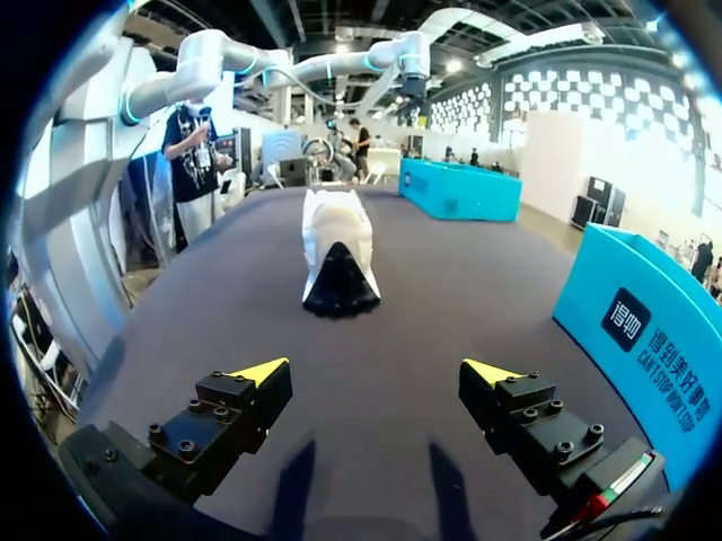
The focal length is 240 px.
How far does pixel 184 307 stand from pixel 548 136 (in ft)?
21.24

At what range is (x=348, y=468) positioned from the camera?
12.4 cm

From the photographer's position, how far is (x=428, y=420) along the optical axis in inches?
6.30

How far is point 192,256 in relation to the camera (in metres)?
0.39

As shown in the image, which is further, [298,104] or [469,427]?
[298,104]

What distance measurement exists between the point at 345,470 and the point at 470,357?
0.16 meters

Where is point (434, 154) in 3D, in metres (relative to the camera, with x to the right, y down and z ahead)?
(1.778, -3.746, 6.429)

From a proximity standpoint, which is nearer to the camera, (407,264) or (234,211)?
(407,264)

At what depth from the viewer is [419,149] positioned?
6398 mm

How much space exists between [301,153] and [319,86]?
469.7cm

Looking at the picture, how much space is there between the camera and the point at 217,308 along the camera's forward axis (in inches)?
10.32

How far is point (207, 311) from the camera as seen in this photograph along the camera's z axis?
0.25 metres

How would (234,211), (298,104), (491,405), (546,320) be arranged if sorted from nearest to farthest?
(491,405), (546,320), (234,211), (298,104)

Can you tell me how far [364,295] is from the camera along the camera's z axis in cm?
26.8

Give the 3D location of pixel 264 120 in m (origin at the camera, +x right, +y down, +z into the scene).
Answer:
(-2.791, -3.919, 4.470)

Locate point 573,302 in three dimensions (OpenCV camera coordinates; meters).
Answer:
(0.254, 0.033, 0.228)

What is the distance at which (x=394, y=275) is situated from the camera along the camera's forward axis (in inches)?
13.77

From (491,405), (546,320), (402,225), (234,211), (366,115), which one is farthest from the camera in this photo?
(366,115)

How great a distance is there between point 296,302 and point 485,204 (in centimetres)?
57.9

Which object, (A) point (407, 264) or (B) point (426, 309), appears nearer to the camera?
(B) point (426, 309)

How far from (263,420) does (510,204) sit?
769mm

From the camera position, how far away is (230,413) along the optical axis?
0.06 meters

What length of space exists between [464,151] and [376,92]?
3239 mm
